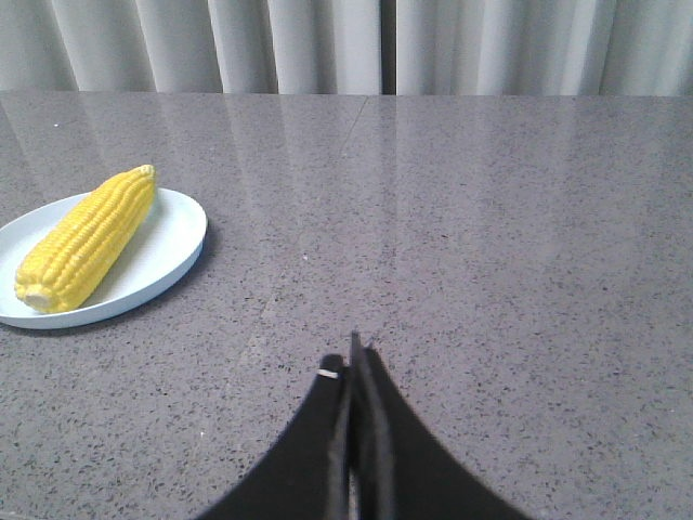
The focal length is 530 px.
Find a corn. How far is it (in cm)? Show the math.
Position in the image: (61, 271)
Edge pixels: (66, 215), (115, 259)
Apparent size = √((115 − 66)² + (259 − 215)²) = 66 px
Physical size ≈ 4.9 cm
Depth = focal length × physical size / apparent size = 530 × 4.9 / 66 = 39.3 cm
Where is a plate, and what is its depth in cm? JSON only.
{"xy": [165, 246], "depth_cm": 45.0}
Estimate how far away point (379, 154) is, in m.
0.59
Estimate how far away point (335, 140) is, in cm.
62.9
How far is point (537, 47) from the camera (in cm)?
70.8
